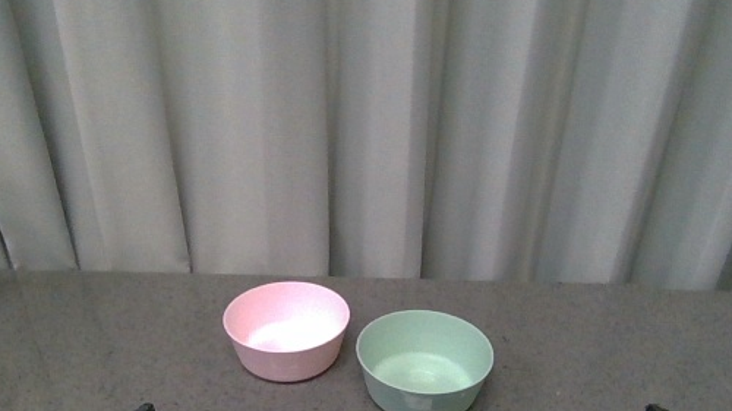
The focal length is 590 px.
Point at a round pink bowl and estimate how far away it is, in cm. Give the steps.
Pixel: (286, 326)
Opposite edges: (226, 331), (344, 331)
Size in pixels = 344 − 226 = 118 px
Physical size ≈ 11.3 cm
Depth = focal length × physical size / size in pixels = 590 × 11.3 / 118 = 56.5 cm
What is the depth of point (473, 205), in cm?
69.8
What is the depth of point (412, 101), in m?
0.608
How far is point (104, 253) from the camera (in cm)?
71.8
